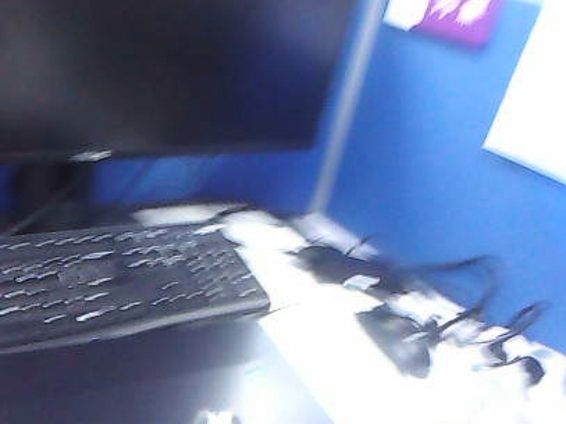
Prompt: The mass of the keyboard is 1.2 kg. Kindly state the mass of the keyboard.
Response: 1.2 kg

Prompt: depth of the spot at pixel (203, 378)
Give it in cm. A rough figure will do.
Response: Roughly 54 cm

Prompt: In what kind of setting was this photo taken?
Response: It was taken at a white desk enclosed by blue partitions, resembling an office cubicle.

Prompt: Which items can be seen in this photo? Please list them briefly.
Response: A dark monitor, a black keyboard, several dark objects with cables, and papers on a partition are visible.

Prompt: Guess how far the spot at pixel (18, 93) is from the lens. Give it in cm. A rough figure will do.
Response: Roughly 54 cm

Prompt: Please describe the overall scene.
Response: The blurry photo shows a workstation with a dark screen at the upper left and a black keyboard below it. To the right, dark objects and cables lie on a brightly lit white surface. A blue partition stands behind them, with a white sheet and a partly purple sheet on it.

